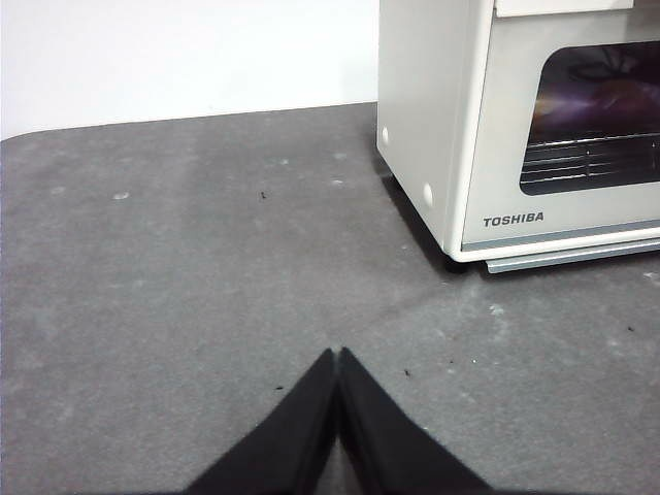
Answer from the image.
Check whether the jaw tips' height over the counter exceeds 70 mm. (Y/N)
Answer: Y.
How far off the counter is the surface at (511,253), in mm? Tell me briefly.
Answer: Relative to the counter, the height of the surface at (511,253) is 26 mm.
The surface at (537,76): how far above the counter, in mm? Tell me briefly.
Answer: The surface at (537,76) is 144 mm above the counter.
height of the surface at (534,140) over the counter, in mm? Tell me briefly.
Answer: Measured up from the counter, the surface at (534,140) is at 106 mm.
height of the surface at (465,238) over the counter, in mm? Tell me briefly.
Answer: Relative to the counter, the height of the surface at (465,238) is 41 mm.
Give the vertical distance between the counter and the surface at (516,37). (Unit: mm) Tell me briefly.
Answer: Measured up from the counter, the surface at (516,37) is at 165 mm.
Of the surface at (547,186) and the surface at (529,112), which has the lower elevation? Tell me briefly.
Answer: The one that's lower is the surface at (547,186).
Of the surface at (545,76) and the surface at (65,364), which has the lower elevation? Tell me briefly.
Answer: The one that's lower is the surface at (65,364).
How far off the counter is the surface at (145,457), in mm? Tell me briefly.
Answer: Relative to the counter, the height of the surface at (145,457) is 0 mm.
